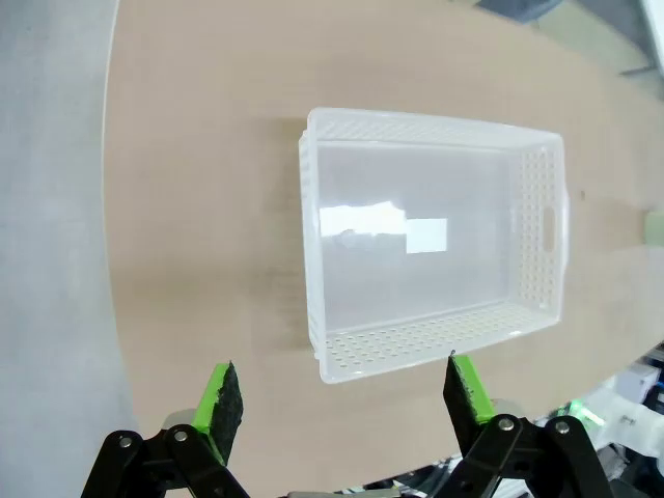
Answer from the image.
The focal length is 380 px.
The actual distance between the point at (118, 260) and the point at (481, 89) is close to 42.1cm.
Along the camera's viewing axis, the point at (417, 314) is 39.3cm out.
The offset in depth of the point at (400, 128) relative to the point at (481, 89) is -7.4cm.
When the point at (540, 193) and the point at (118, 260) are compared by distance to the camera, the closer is the point at (118, 260).
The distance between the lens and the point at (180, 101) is 29.1cm.
